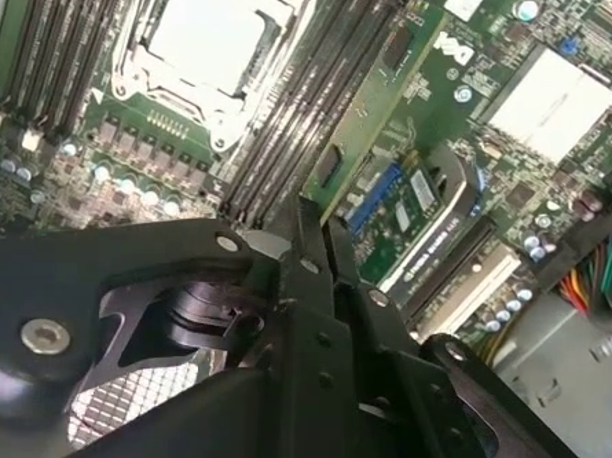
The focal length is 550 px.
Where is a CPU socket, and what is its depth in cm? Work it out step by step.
Location: (217, 15)
Edges: (127, 13), (288, 60)
Size in pixels = √((288 − 127)² + (60 − 13)²) = 168 px
Actual size ≈ 7.8 cm
Distance = focal length × actual size ÷ size in pixels = 550 × 7.8 ÷ 168 = 25.5 cm
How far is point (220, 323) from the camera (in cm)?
11.7
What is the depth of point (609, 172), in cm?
28.2
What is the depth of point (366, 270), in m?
0.26
